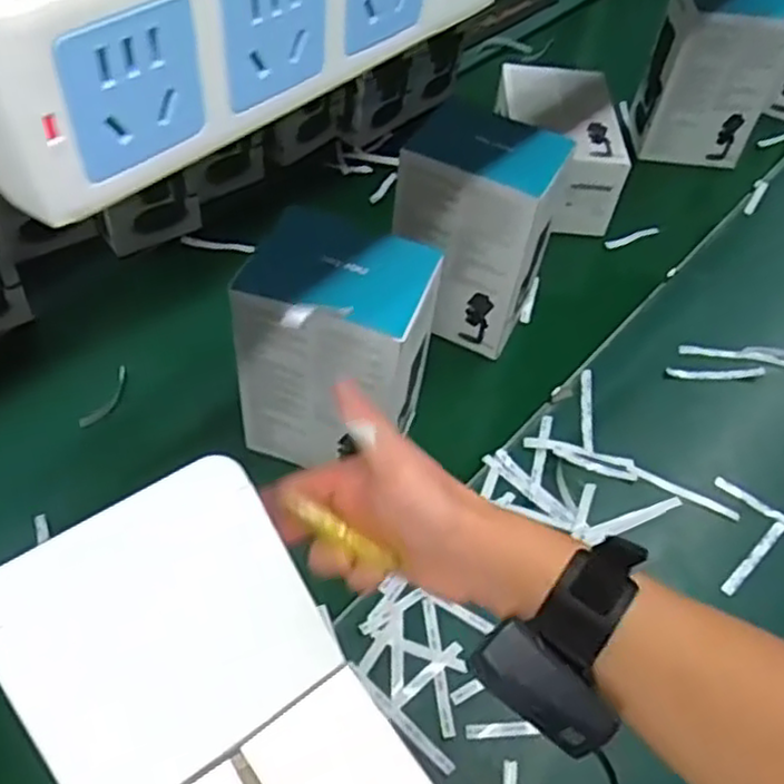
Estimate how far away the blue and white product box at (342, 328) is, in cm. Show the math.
Endpoints: (304, 206), (304, 467)
Physical size ≈ 24.4 cm
Apparent size = 467 - 206 = 261 px
Focal length ≈ 770 px
Distance = focal length · physical size / apparent size = 770 · 24.4 / 261 = 72.0 cm
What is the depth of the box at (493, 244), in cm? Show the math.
Endpoints: (506, 118), (433, 333)
Physical size ≈ 25.0 cm
Apparent size = √((506 - 433)² + (333 - 118)²) = 227 px
Distance = focal length · physical size / apparent size = 770 · 25.0 / 227 = 84.8 cm
